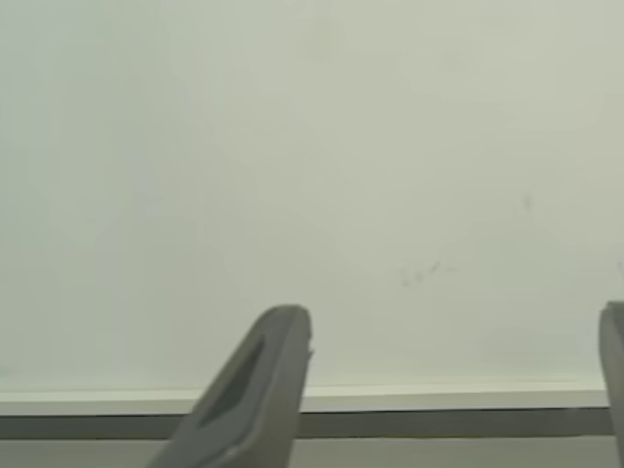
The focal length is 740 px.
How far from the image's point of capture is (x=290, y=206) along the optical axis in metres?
0.680

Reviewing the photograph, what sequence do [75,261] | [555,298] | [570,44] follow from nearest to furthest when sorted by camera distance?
1. [570,44]
2. [555,298]
3. [75,261]

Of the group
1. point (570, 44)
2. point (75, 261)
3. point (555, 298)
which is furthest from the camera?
point (75, 261)

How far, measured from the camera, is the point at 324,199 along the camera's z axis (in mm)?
667

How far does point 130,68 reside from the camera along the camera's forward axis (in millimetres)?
665

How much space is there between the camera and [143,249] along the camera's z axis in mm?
750

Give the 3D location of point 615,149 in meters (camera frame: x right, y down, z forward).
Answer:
(0.244, -0.071, 0.565)

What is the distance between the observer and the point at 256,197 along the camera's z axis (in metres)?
0.688

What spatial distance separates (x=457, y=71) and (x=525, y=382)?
1.024 ft

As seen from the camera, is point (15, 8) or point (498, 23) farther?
point (15, 8)

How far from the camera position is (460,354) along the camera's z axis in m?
0.701

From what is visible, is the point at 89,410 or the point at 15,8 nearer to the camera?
the point at 15,8

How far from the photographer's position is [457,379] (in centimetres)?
71.6

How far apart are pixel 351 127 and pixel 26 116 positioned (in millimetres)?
290

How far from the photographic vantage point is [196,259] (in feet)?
2.420

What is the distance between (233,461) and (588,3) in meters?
0.526

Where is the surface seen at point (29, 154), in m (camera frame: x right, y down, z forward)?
(-0.246, -0.069, 0.735)

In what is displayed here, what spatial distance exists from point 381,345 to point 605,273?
23.2 centimetres

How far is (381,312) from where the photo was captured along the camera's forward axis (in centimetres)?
70.4

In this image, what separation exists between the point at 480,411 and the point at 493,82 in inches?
13.16

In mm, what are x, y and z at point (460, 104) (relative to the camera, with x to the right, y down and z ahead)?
(120, -105, 591)

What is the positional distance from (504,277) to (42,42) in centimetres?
43.3

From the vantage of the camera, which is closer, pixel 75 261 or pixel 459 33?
pixel 459 33
